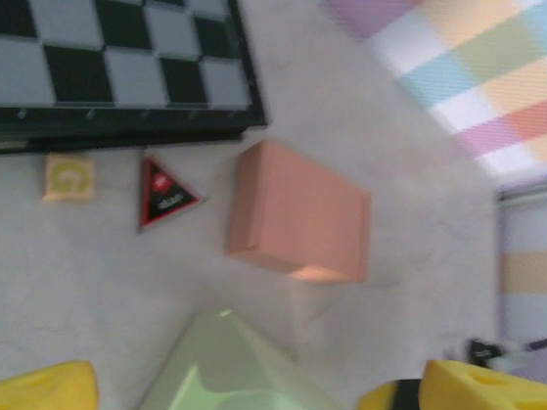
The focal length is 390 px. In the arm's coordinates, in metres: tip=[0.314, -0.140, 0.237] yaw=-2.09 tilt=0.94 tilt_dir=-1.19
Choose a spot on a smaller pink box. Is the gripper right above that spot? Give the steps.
Smaller pink box: pixel (298, 217)
Going straight down, the gripper lands at: (47, 345)
Gap right in the image: about 0.188 m
Gap up in the image: about 0.110 m
Image right, in the arm's axes = (cos(yaw), sin(yaw)) = (cos(-2.09), sin(-2.09)) = (-0.496, -0.868)
Image up, in the arm's axes = (-sin(yaw), cos(yaw)) = (0.868, -0.496)
Move = gap right * image right + gap up * image up = 0.188 * (-0.496, -0.868) + 0.110 * (0.868, -0.496) = (0.002, -0.218) m
New position = tip + move = (0.314, -0.140) + (0.002, -0.218) = (0.316, -0.358) m
Length of the move = sqrt(0.002^2 + (-0.218)^2) = 0.218 m
Lined up (within 0.02 m)? 0.218 >= 0.02, so no
